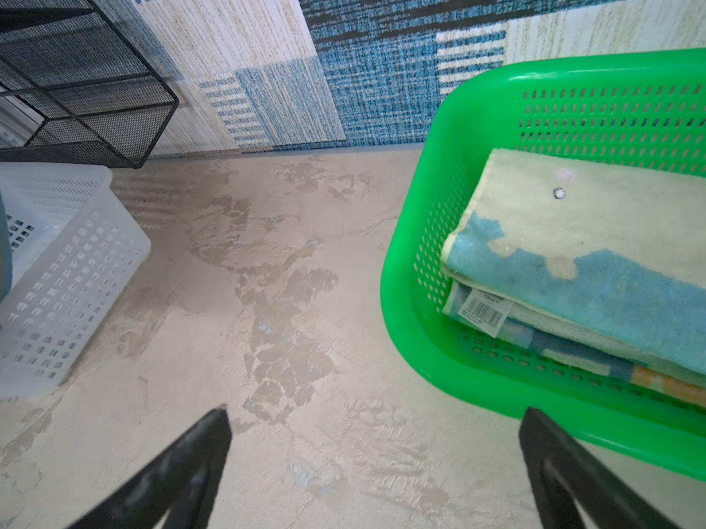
- If this image were displayed normally, would the towel seen at (647, 264) show up on the left or right half?
Options: left | right
- right
- Turning the image 90 degrees counterclockwise, in which half would the white basket seen at (80, 245) land, top or bottom?
Options: bottom | top
- bottom
